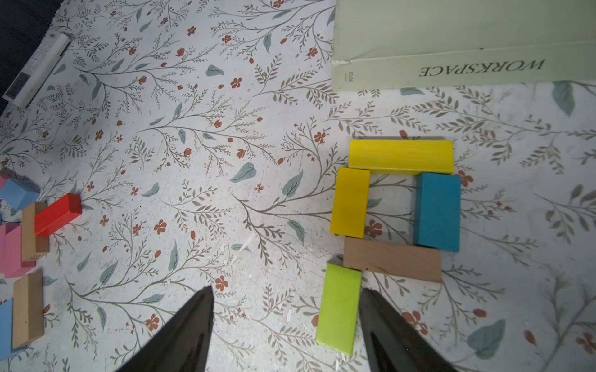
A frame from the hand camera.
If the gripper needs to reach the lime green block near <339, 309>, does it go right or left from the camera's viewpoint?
right
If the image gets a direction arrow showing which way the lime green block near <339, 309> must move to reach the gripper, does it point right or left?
left
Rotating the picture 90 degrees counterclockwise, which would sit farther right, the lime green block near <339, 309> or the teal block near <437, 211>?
the lime green block
